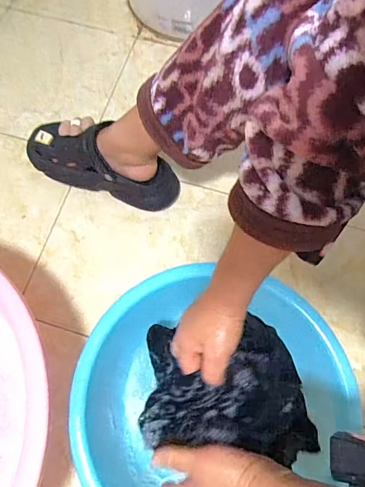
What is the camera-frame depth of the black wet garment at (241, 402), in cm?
47.3
